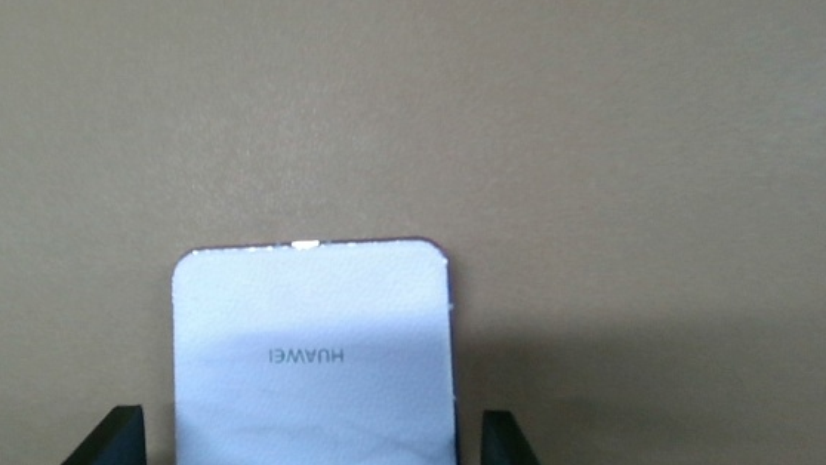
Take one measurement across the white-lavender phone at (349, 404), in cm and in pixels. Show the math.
True size ~ 7.1 cm
Edge pixels: (176, 410), (453, 402)
Size in the image = sqrt((453 - 176)**2 + (410 - 402)**2) = 277 px
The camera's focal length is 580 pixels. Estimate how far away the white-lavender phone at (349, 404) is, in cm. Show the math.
Depth = focal length * true size / size in the image = 580 * 7.1 / 277 = 14.9 cm
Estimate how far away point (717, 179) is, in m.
0.158
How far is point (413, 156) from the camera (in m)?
0.165
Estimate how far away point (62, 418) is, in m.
0.165
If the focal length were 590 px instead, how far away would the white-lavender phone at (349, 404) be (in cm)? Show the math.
Depth = focal length * true size / size in the image = 590 * 7.1 / 277 = 15.1 cm
